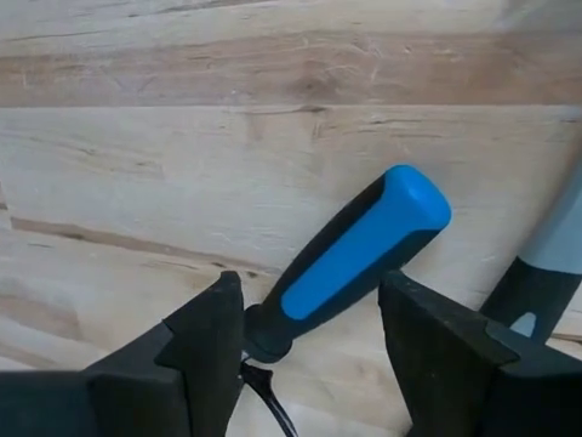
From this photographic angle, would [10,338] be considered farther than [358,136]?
Yes

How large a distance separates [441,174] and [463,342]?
113 mm

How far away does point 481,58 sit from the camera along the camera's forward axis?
0.148 meters

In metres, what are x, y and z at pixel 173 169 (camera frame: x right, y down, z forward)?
(-0.064, -0.027, 0.213)

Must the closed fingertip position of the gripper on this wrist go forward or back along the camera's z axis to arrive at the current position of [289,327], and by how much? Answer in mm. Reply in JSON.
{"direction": "forward", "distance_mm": 76}

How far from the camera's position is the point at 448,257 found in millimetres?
177

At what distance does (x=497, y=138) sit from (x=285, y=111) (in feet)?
0.292

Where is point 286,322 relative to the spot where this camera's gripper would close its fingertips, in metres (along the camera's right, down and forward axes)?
(-0.009, 0.030, 0.074)

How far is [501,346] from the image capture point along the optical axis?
0.213 ft

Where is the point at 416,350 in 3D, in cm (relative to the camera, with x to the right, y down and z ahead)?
(2.6, 2.8, 8.3)

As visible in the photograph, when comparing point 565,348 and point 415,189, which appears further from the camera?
point 565,348

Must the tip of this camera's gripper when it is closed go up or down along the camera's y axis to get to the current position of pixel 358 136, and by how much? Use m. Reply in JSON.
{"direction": "up", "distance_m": 0.055}

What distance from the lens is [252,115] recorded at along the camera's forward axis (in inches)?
7.37

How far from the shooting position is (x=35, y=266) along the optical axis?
0.286 m

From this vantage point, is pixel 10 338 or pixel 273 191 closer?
pixel 273 191

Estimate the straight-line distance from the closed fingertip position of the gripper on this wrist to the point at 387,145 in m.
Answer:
0.086

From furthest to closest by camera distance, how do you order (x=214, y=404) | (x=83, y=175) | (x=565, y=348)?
(x=83, y=175) > (x=565, y=348) > (x=214, y=404)

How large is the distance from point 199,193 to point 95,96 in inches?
3.23

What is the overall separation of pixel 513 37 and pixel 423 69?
3.1 cm

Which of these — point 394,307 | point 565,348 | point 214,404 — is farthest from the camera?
point 565,348

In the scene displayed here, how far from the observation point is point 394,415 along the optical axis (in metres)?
0.214

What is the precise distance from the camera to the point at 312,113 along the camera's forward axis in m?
0.177

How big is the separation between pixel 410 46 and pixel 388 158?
0.045 m

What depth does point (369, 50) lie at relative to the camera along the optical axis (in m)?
0.160

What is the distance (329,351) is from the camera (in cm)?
21.6

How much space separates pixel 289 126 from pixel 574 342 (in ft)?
0.511

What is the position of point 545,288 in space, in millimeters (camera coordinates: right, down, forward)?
(94, 26, 148)
